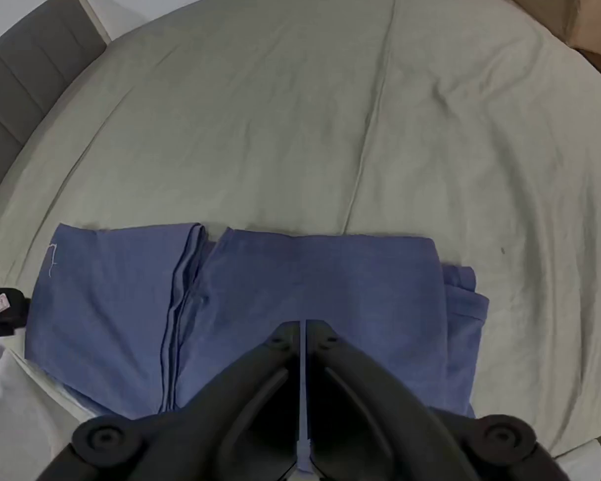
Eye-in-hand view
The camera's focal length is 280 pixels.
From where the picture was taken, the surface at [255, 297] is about 20.7 cm away.
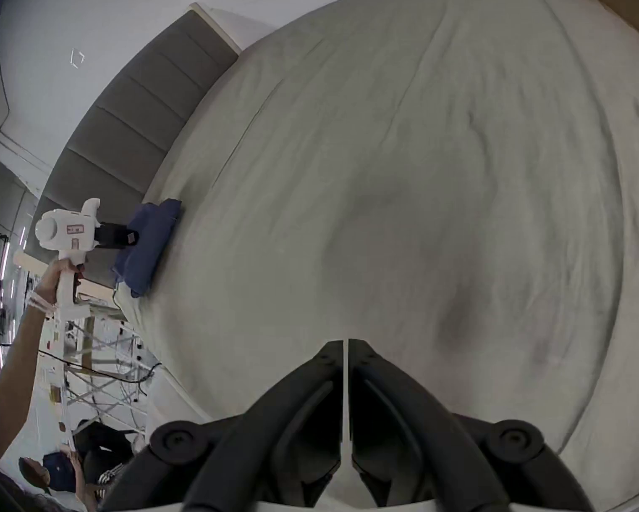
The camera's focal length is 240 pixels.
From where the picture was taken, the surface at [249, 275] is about 23.4 cm away.
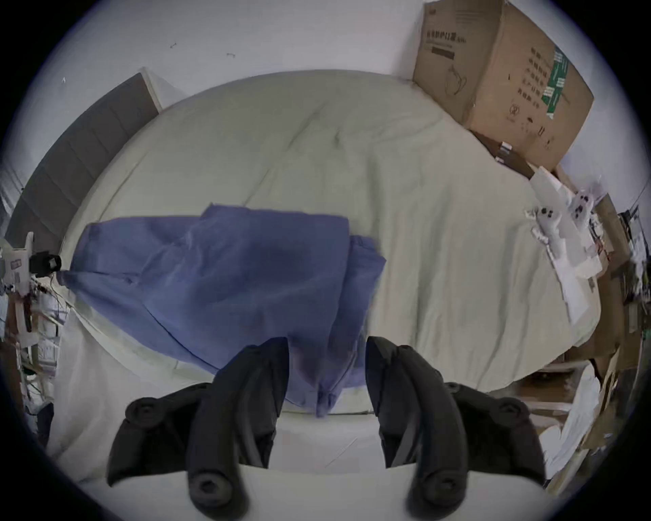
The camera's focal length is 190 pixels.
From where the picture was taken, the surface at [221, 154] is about 28.5 cm away.
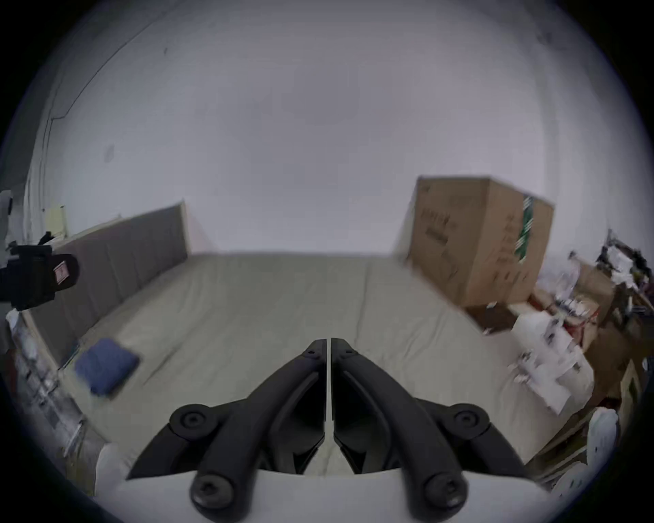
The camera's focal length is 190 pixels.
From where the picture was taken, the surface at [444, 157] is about 94.9 cm away.
